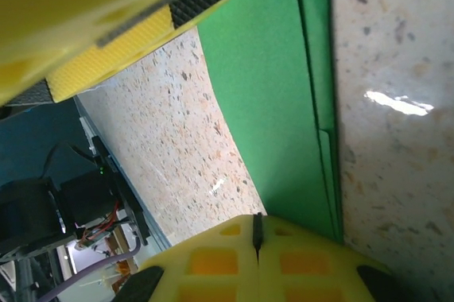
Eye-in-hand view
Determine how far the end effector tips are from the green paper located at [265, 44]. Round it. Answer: Approx. 6 centimeters.
